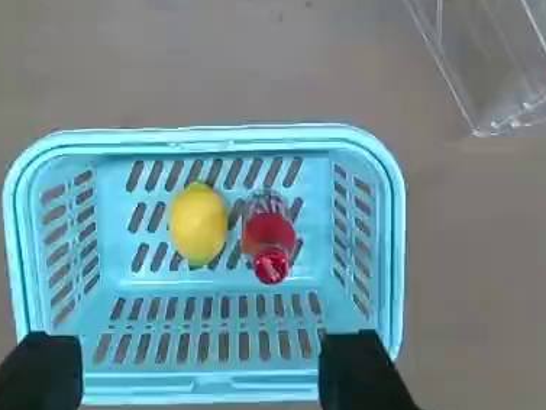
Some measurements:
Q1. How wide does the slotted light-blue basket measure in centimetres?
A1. 32.3

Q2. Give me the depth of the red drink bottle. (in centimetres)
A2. 48.7

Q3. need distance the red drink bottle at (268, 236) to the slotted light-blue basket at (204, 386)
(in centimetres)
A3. 14.0

